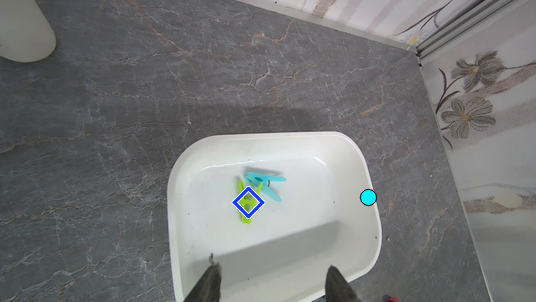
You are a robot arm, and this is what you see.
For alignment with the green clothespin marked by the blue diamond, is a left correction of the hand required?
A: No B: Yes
B: Yes
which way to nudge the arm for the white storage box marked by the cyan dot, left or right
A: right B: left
A: right
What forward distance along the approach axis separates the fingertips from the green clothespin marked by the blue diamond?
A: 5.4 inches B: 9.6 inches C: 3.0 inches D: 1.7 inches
A: 5.4 inches
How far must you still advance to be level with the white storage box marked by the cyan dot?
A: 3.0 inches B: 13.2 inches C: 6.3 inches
C: 6.3 inches
